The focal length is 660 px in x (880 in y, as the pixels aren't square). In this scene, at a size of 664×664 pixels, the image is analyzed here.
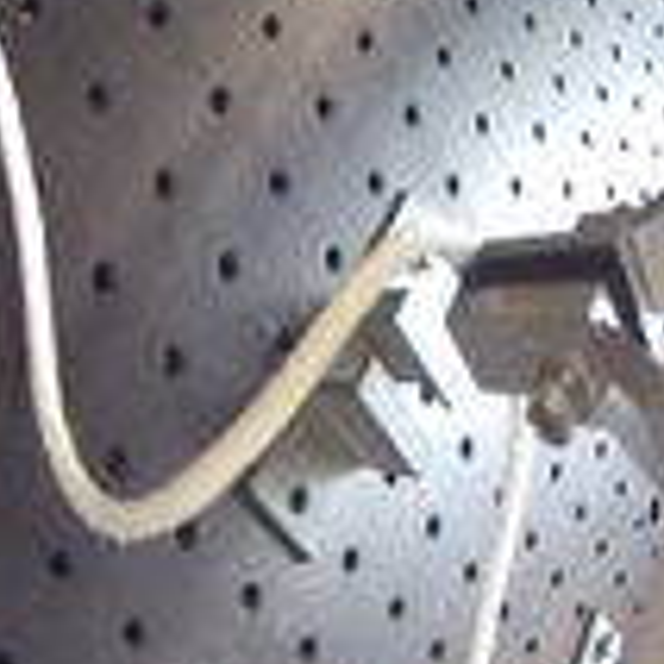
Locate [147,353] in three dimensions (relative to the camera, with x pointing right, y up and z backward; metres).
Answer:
(-0.046, -0.004, -0.161)

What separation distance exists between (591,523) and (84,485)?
0.222m

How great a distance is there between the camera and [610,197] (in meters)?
0.285

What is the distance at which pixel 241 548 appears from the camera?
176 mm

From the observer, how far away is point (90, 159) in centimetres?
15.2

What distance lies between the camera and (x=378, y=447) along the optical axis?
17.7cm

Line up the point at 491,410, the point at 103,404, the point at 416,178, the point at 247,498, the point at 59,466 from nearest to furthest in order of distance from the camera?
the point at 59,466 < the point at 103,404 < the point at 247,498 < the point at 416,178 < the point at 491,410

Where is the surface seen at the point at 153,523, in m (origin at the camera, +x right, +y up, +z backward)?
(-0.036, -0.029, -0.128)

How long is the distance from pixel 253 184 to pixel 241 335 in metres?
0.031

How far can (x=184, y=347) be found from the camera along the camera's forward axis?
0.166m

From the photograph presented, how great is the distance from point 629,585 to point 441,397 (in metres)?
0.182

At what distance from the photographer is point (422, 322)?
0.175m

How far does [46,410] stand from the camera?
0.445 ft

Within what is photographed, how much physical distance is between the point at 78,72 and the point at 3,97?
2.2 centimetres

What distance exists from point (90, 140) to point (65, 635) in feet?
0.302

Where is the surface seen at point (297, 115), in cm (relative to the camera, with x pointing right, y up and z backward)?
(-1.0, 4.7, -18.5)

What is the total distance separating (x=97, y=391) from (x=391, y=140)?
10.8cm

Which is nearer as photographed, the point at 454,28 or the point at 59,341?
the point at 59,341

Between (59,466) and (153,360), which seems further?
(153,360)

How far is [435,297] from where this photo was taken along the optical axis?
0.210 metres

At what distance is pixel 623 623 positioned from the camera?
293 millimetres

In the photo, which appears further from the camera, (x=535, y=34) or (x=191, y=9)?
(x=535, y=34)

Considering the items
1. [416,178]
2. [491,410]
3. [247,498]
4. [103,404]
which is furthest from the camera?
[491,410]
